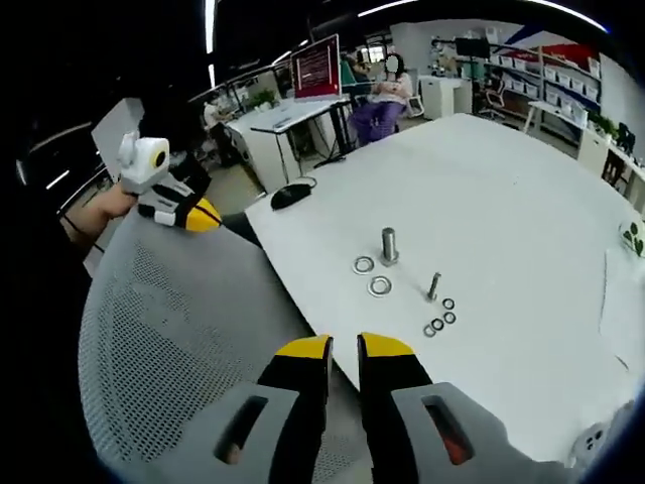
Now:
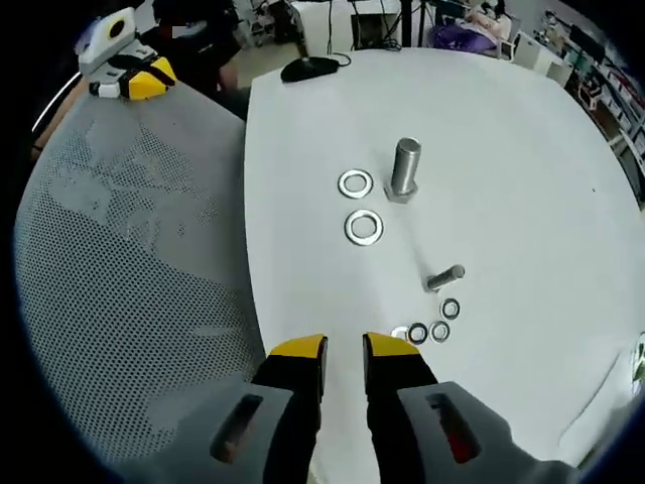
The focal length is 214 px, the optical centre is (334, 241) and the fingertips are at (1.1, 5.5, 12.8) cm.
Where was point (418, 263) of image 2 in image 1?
[419, 291]
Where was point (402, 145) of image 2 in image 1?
[384, 232]
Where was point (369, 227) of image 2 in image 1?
[383, 285]
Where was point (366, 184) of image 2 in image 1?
[369, 263]
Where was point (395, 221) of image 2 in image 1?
[395, 275]
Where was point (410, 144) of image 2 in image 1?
[389, 230]
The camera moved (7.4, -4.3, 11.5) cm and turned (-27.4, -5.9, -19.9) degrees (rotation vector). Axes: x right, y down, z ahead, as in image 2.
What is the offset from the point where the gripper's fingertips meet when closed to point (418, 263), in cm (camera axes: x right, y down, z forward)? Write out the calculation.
Match in image 1: (419, 291)
Lens distortion: too large to triangulate
Depth by eye ~ 18.0 cm
Right of the camera ~ 7.5 cm
Down from the camera ~ 2.0 cm
From the fingertips = (right, down, depth) - fingertips = (7.5, 2.0, 18.0) - (1.1, 5.5, 12.8) = (6.4, -3.5, 5.2) cm
Would the fingertips close on that exact spot? no
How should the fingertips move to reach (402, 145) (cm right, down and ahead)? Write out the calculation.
Match in image 1: (384, 232)
Lens distortion: too large to triangulate
Depth by eye ~ 14.3 cm
Right of the camera ~ 5.1 cm
Down from the camera ~ -7.2 cm
From the fingertips = (right, down, depth) - fingertips = (5.1, -7.2, 14.3) - (1.1, 5.5, 12.8) = (4.0, -12.7, 1.5) cm
Would the fingertips close on that exact spot? no
